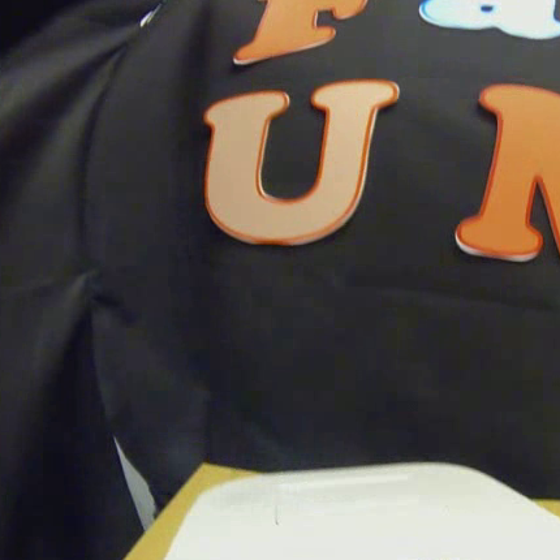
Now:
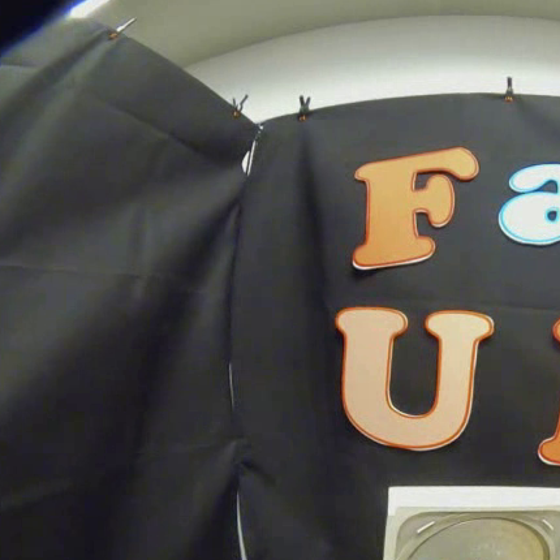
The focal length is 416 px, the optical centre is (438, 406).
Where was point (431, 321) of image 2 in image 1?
[319, 94]
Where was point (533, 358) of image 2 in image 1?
[451, 129]
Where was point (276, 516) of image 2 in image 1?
[141, 365]
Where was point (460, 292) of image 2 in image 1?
[361, 71]
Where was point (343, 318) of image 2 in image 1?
[213, 112]
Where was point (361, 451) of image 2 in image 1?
[231, 261]
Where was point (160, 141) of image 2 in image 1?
out of view
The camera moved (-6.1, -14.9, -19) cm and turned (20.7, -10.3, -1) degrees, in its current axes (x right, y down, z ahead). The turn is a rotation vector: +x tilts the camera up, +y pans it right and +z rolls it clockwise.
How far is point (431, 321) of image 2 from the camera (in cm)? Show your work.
In image 1: (319, 94)
Lens distortion: too large to triangulate
Depth ~ 80.3 cm
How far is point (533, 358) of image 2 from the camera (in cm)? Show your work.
In image 1: (451, 129)
Lens distortion: too large to triangulate
Depth ~ 76.1 cm
